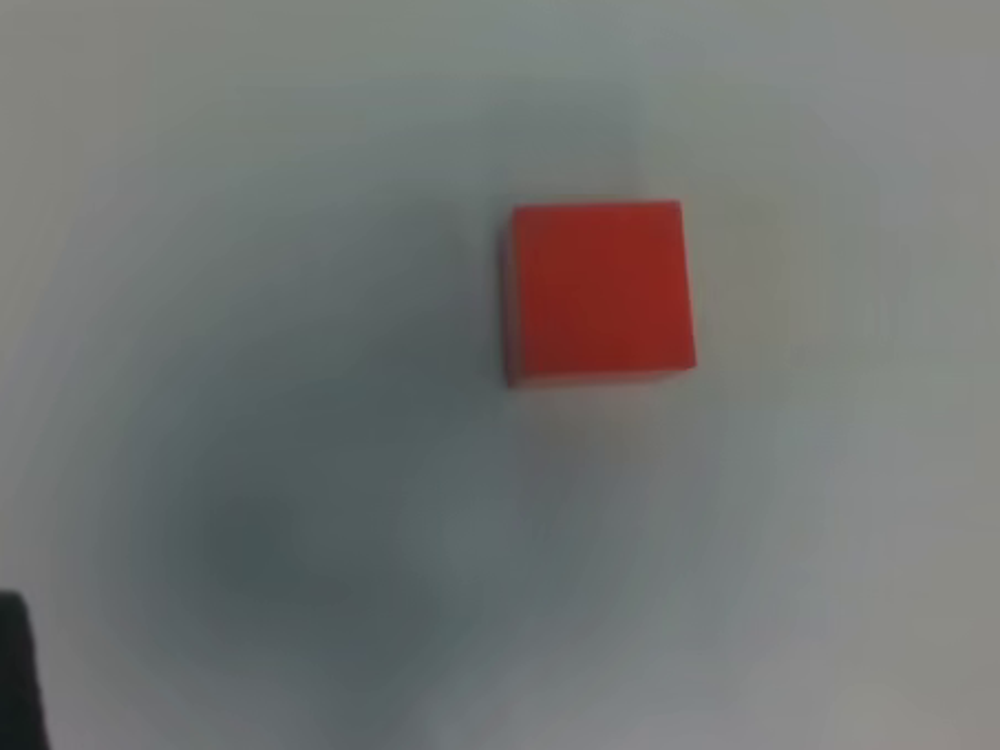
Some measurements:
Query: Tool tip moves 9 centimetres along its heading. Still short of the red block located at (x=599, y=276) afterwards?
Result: Yes.
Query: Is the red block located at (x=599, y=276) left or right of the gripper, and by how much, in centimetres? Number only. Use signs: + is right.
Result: +1.6
